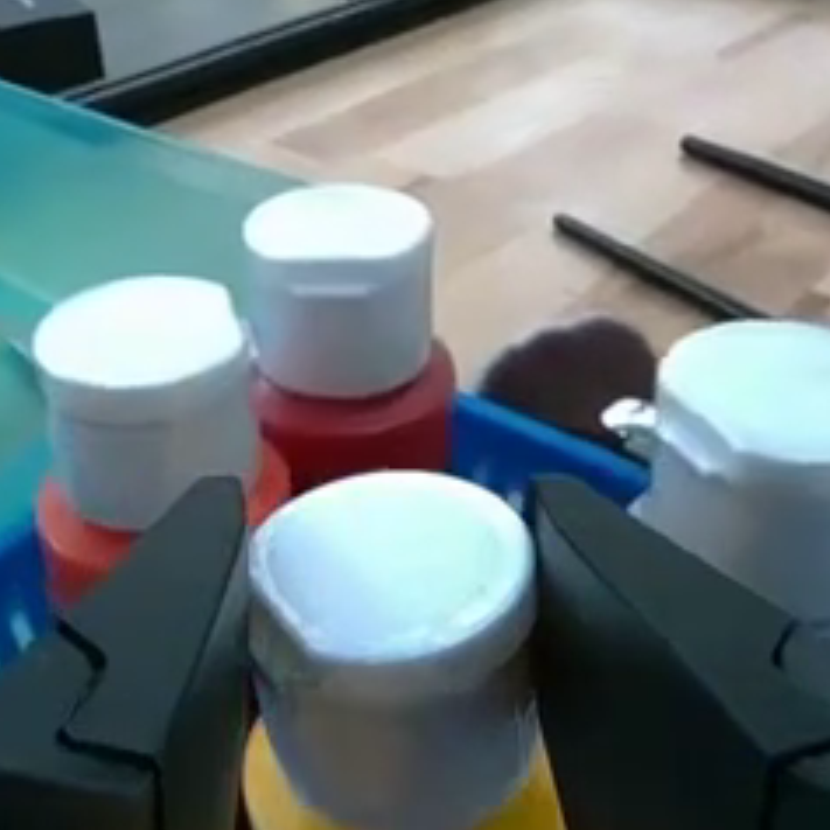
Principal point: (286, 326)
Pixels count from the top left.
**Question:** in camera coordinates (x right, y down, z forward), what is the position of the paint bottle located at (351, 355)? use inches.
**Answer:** (0.4, 0.2, 6.1)

